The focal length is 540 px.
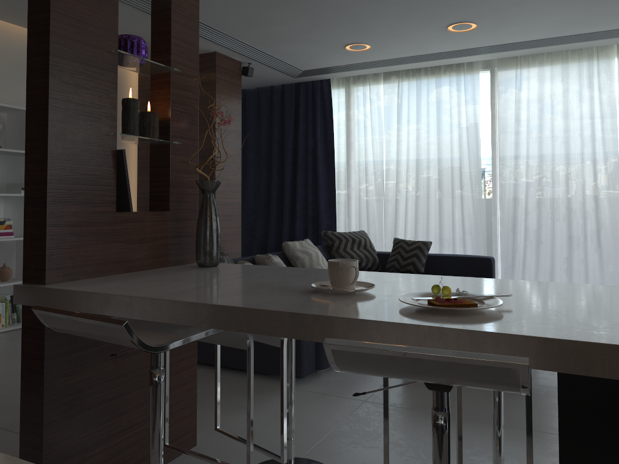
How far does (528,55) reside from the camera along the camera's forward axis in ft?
18.0

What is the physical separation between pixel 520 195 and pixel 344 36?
8.17 feet

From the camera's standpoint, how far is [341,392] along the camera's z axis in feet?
9.80

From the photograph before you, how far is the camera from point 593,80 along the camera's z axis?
205 inches

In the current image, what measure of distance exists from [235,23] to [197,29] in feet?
7.83

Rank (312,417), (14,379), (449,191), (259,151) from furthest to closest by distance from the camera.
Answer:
(259,151)
(449,191)
(14,379)
(312,417)

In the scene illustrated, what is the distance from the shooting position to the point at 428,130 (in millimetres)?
6043

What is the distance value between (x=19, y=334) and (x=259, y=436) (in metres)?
2.77

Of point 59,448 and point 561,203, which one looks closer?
point 59,448

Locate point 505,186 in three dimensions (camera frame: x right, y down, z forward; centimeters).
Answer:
(207, -48, 568)

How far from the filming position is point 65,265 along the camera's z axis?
1.72 m

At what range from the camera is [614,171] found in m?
5.21

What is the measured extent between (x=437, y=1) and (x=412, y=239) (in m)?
2.91

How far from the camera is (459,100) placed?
5836mm

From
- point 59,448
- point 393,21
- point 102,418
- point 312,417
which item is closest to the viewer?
point 59,448

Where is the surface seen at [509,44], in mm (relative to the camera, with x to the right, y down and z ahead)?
(1936, -1805, 5086)

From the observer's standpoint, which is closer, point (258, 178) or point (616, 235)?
point (616, 235)

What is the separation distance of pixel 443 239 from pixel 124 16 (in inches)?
154

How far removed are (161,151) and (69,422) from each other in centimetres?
101

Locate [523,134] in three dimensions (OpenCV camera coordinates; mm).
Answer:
(2238, -1017, 5593)

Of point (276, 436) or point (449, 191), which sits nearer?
point (276, 436)

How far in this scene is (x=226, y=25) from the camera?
4518 millimetres

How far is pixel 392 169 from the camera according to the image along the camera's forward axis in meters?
6.30
